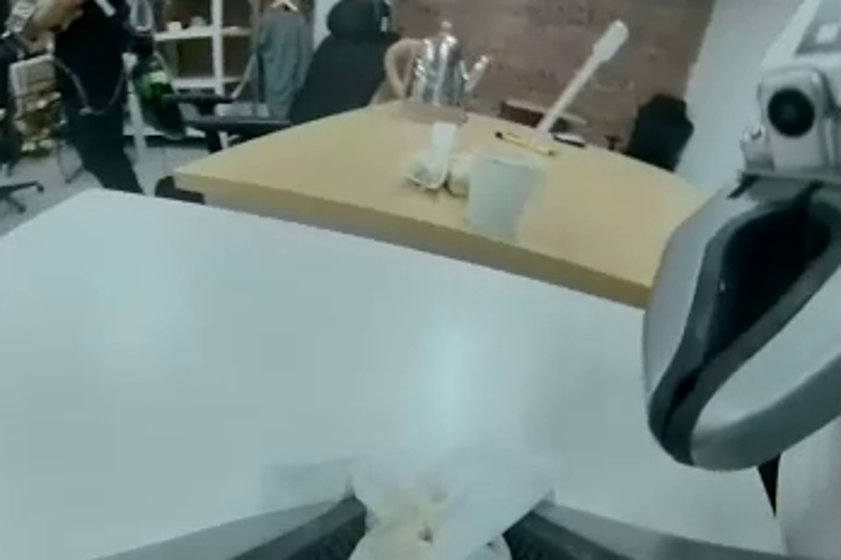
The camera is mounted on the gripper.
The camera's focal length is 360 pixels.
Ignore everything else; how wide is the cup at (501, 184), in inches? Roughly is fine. about 2 inches
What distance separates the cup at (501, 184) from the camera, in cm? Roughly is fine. about 32 centimetres
